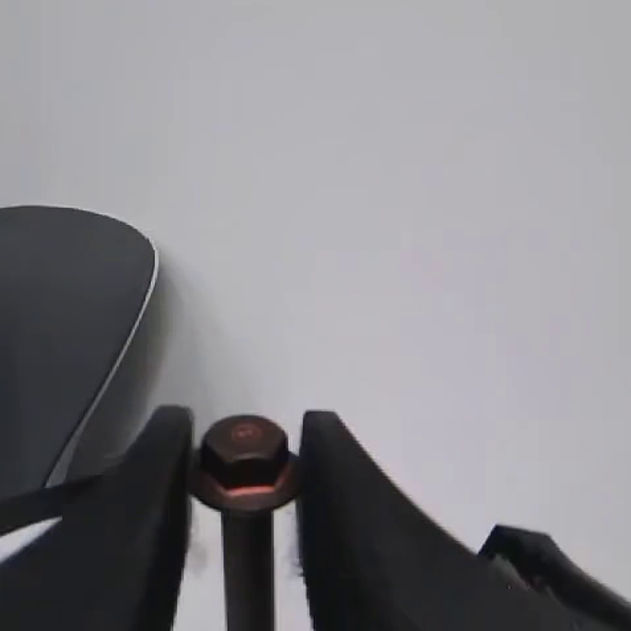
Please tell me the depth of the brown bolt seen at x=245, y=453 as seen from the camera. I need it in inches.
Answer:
4.3 inches
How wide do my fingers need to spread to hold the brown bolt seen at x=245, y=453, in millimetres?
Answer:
15 millimetres
